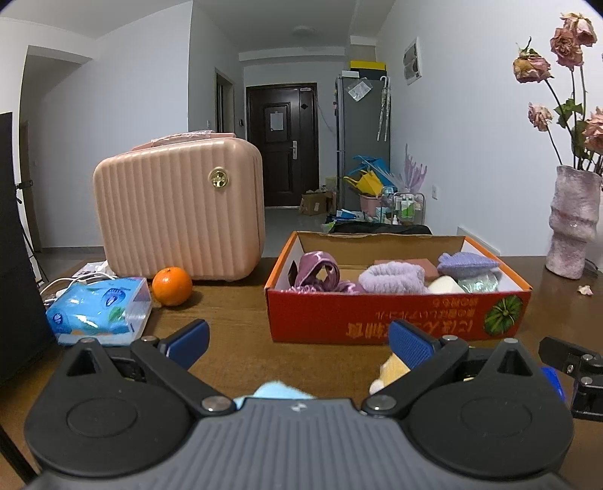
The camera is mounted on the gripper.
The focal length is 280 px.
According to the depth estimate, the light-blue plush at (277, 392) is twenty centimetres from the camera.
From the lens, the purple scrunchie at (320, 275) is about thirty-four centimetres away.
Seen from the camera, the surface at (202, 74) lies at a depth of two hundred forty-six centimetres.
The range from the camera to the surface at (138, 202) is forty-one centimetres.
